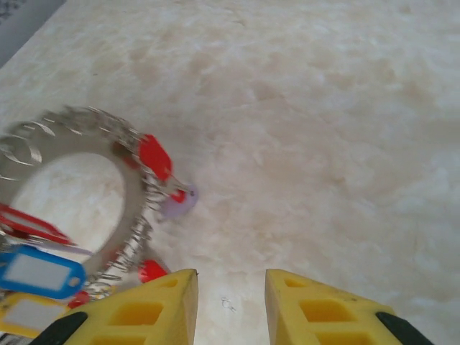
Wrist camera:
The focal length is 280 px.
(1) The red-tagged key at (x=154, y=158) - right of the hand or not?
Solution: No
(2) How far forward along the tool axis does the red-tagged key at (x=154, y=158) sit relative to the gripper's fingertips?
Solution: About 13.3 centimeters, forward only.
